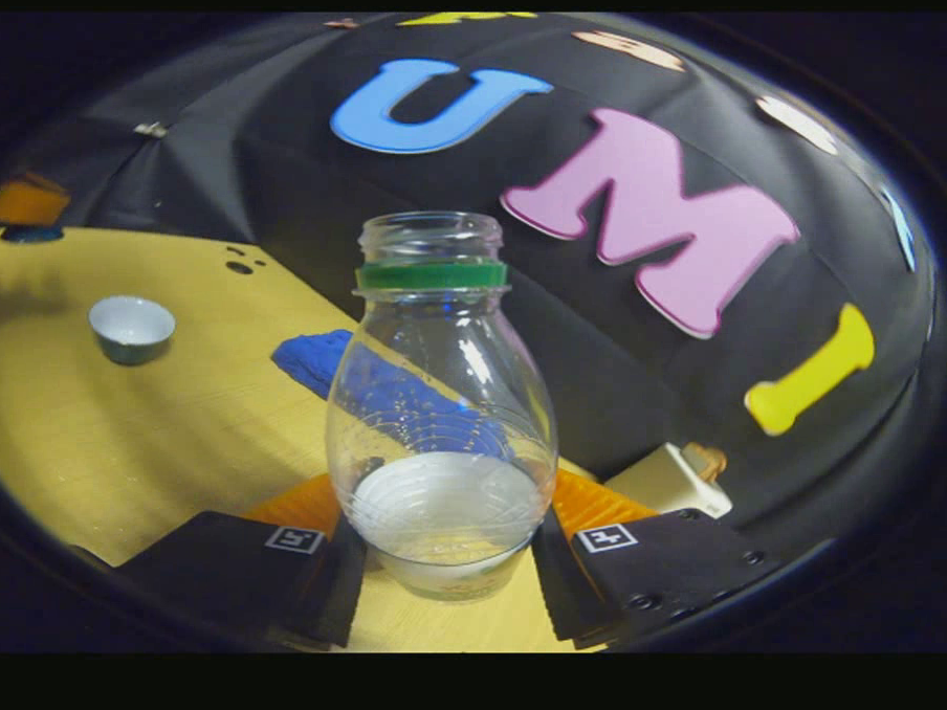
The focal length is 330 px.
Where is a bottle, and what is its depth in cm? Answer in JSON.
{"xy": [442, 428], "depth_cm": 7.6}
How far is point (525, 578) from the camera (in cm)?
26.3
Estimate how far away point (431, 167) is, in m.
0.474
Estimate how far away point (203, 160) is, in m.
0.377
